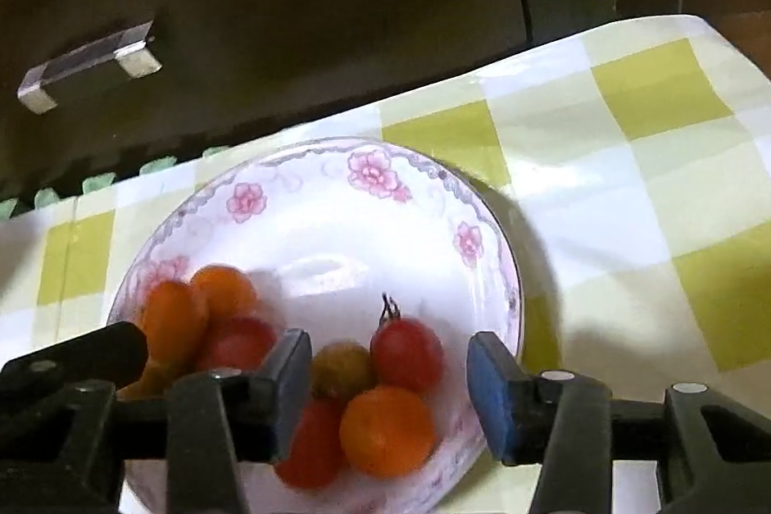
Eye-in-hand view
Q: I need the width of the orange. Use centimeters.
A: 3.3 centimeters
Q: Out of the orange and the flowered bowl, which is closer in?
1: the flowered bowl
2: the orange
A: 2
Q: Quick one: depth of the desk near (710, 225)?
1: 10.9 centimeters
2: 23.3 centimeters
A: 2
